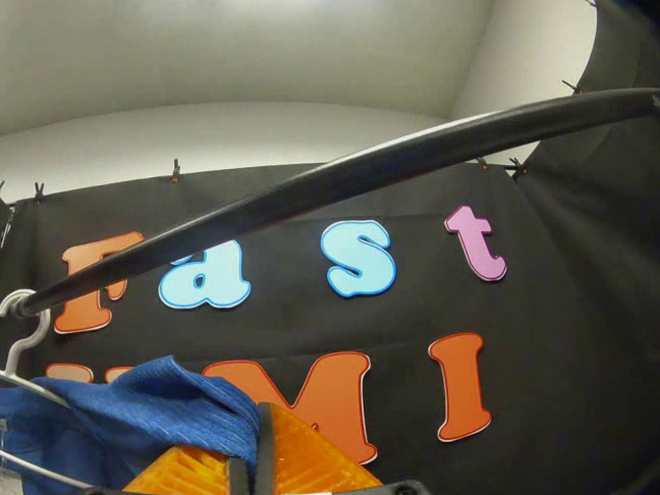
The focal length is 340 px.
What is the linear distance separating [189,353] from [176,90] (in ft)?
5.396

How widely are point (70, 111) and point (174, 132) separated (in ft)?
2.710

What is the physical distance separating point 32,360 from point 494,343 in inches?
42.91

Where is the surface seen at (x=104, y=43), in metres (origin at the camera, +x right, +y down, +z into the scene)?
(-1.039, -1.246, 1.082)

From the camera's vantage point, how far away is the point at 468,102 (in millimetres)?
1751

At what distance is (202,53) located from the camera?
1.317 meters

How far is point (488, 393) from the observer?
2.002 ft

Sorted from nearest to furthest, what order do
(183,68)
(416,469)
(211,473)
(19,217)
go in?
(211,473) < (416,469) < (19,217) < (183,68)

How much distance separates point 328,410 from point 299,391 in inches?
2.81

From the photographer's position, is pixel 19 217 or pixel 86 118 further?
pixel 86 118

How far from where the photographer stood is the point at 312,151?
1448 mm

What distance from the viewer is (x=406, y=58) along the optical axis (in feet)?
5.014

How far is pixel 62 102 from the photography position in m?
1.313

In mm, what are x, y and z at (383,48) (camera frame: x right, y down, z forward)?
(365, -1187, 1455)

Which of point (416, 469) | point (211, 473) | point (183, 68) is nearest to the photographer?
point (211, 473)

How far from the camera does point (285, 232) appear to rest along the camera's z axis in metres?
0.786

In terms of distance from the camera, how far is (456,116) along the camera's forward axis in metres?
1.876

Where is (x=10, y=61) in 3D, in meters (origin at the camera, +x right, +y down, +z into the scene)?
(-1.674, -1.310, 0.892)

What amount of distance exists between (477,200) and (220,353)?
0.864 m

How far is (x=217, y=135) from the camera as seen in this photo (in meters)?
1.447

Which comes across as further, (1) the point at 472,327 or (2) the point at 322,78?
(2) the point at 322,78

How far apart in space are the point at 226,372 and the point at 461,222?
73.5cm

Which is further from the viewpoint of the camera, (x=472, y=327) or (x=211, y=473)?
(x=472, y=327)
